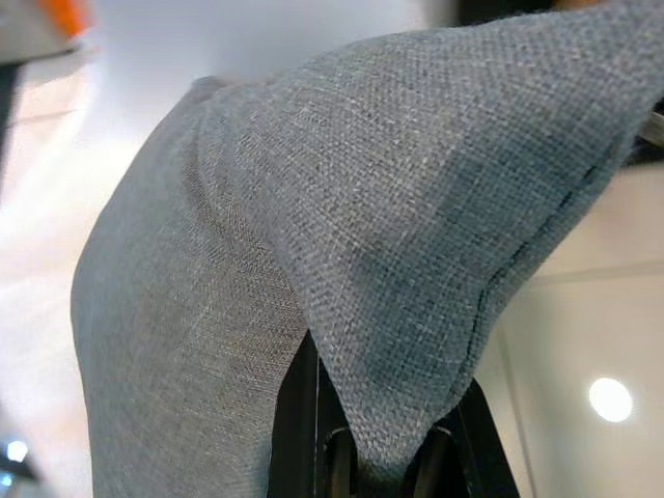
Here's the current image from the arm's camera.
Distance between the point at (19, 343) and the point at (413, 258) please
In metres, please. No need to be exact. It comes to 0.50 metres.
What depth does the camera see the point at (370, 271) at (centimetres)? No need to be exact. 7 centimetres or so.
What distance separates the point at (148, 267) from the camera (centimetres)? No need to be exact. It's 16 centimetres away.
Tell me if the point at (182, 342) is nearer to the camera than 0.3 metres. Yep.
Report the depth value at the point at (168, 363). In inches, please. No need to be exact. Maybe 6 inches.
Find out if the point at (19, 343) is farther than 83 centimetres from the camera Nope.
